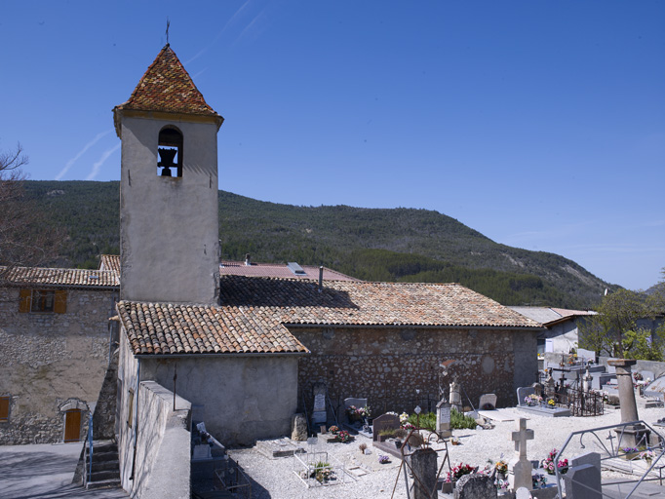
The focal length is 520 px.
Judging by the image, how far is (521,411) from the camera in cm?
1759

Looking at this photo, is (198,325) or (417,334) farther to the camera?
(417,334)

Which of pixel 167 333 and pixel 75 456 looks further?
pixel 75 456

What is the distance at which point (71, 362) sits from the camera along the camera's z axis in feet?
68.6

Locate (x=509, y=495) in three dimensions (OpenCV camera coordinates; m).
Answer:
(3.20, 4.46, 9.36)

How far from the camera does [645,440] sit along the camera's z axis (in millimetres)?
13258

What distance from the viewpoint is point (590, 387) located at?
20.2m

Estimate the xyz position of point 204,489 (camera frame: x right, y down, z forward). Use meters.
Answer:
(-2.33, 4.36, 9.38)

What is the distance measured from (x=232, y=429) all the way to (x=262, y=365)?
1718mm

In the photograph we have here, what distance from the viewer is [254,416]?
13297 millimetres

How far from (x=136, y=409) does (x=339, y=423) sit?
248 inches

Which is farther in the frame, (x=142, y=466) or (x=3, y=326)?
(x=3, y=326)

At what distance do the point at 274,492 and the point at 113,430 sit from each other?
7.38 metres

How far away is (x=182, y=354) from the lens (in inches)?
486

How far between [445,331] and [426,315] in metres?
0.83

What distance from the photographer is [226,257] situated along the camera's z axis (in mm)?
57438

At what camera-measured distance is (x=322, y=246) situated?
74062 mm

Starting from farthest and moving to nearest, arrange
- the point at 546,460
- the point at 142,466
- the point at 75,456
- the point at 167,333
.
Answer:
1. the point at 75,456
2. the point at 167,333
3. the point at 546,460
4. the point at 142,466

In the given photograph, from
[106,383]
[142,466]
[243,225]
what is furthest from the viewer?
[243,225]

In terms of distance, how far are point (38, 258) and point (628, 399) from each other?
16.8 metres

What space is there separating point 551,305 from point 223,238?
42.1 meters

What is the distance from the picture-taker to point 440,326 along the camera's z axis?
55.7 ft

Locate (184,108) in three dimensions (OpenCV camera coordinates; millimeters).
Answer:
(-4347, -4146, 15219)
